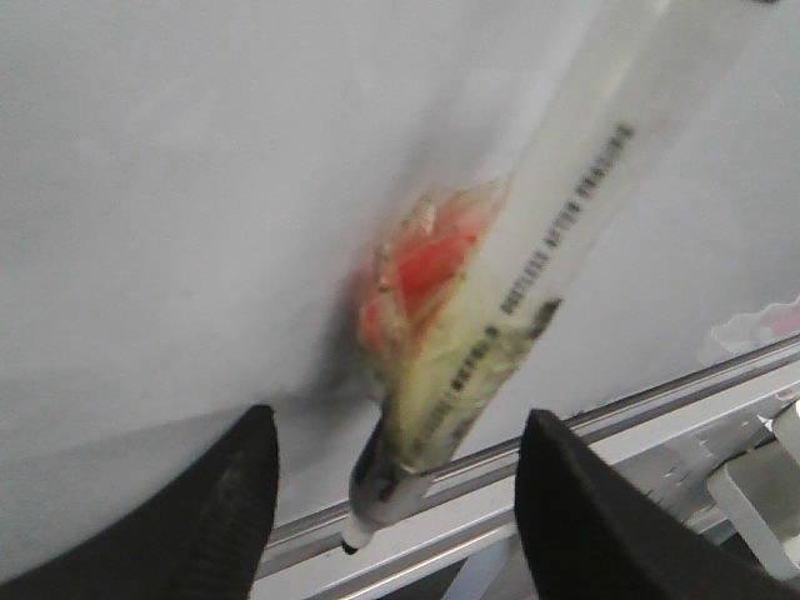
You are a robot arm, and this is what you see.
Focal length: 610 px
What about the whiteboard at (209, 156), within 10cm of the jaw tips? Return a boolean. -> True
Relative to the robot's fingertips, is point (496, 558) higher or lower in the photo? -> Lower
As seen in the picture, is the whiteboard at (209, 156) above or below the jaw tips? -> Above
